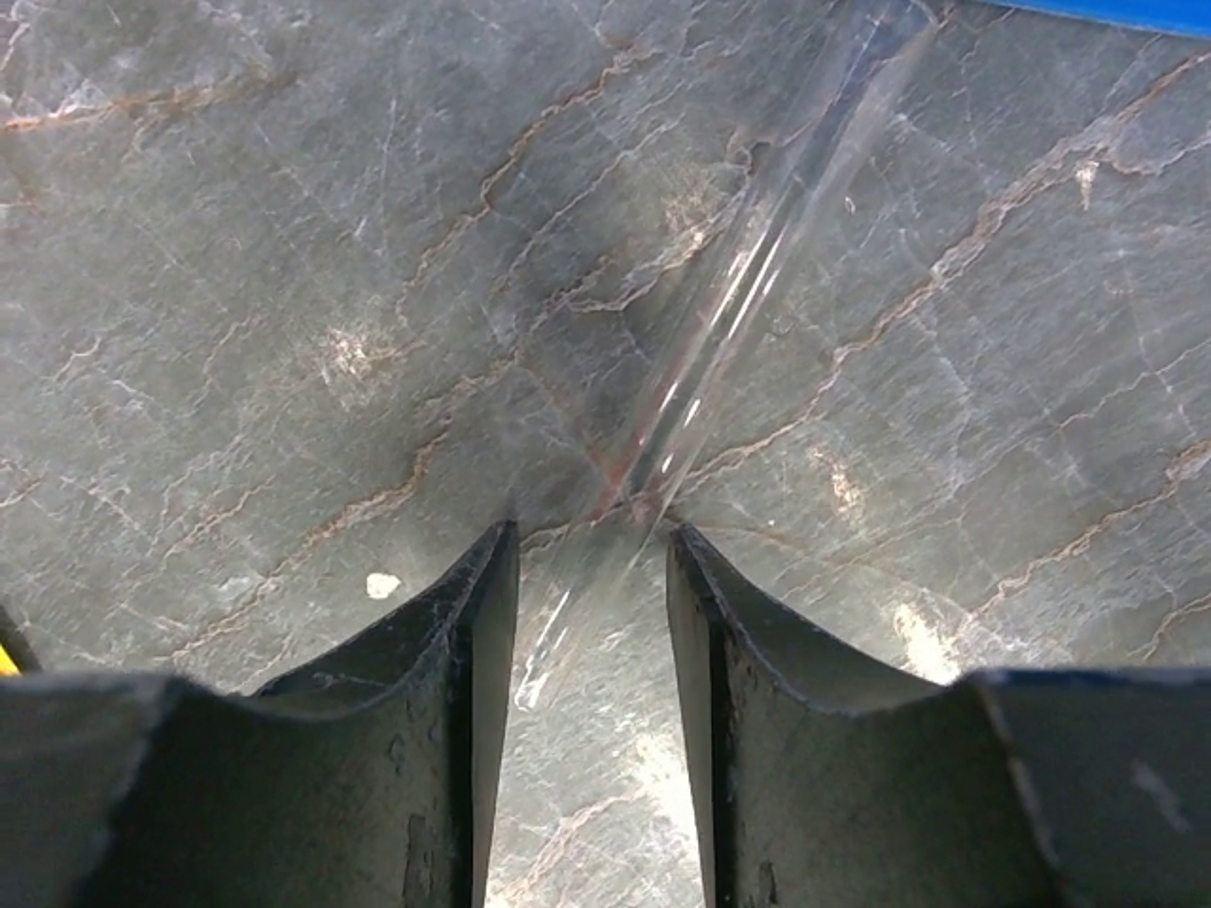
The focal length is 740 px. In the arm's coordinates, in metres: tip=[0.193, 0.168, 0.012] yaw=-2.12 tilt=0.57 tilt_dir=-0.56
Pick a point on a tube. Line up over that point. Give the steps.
Tube: pixel (839, 114)
Going straight down, the gripper lands at: (591, 534)
Offset right in the picture: about 0.045 m
Offset up in the picture: about 0.080 m
Picture right, in the arm's axes = (cos(yaw), sin(yaw)) = (cos(-2.12), sin(-2.12)) = (-0.522, -0.853)
Picture up, in the arm's axes = (-sin(yaw), cos(yaw)) = (0.853, -0.522)
Move = offset right * picture right + offset up * picture up = 0.045 * (-0.522, -0.853) + 0.080 * (0.853, -0.522) = (0.045, -0.080) m
New position = tip + move = (0.193, 0.168) + (0.045, -0.080) = (0.238, 0.088) m
Distance to move = sqrt(0.045^2 + (-0.080)^2) = 0.092 m
Lined up already (within 0.02 m)? 0.092 >= 0.02, so no
